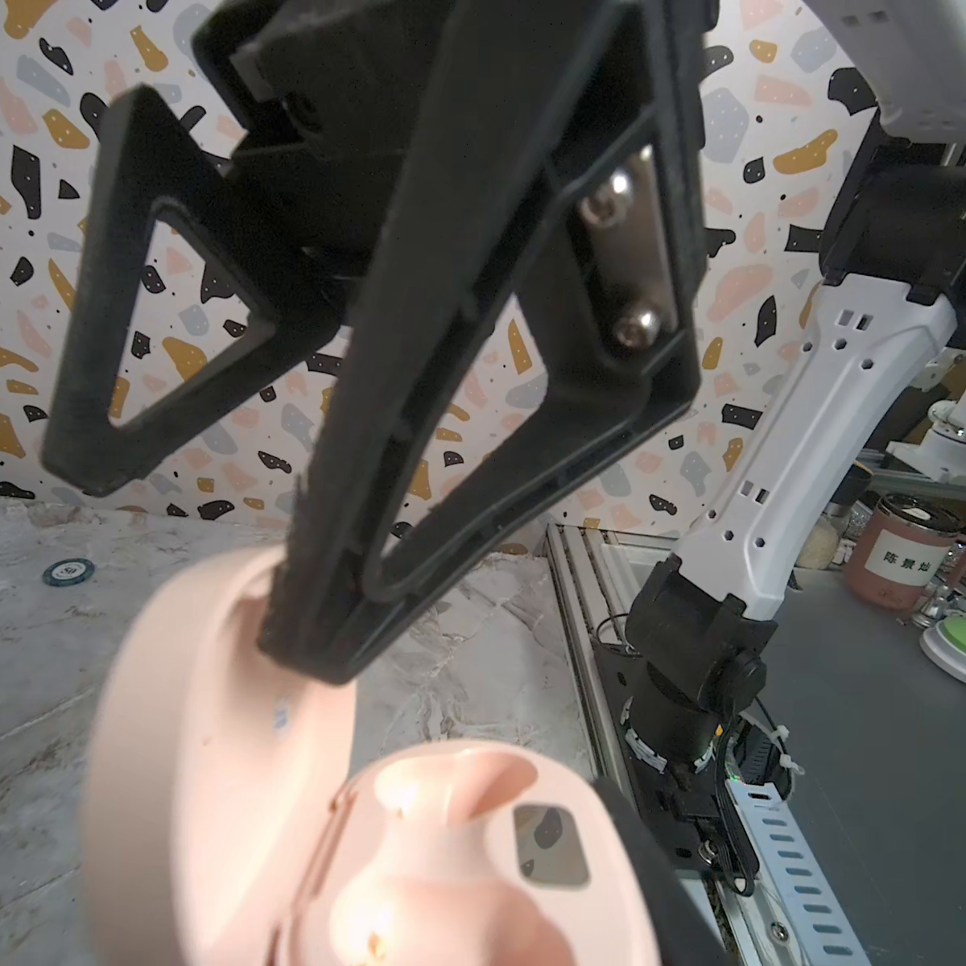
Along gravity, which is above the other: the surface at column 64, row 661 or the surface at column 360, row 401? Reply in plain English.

The surface at column 360, row 401 is higher.

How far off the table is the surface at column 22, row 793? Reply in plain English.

It's 0.0 centimetres up.

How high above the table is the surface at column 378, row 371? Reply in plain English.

Its height is 32.8 centimetres.

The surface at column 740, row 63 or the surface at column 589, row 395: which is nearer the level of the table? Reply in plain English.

The surface at column 589, row 395 is lower.

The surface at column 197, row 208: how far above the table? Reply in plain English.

It's 33.6 centimetres up.

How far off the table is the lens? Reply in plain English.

The camera is at 34.6 centimetres.

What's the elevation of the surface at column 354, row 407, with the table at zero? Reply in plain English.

It's 32.4 centimetres up.

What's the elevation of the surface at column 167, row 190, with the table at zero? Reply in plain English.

It's 33.8 centimetres up.

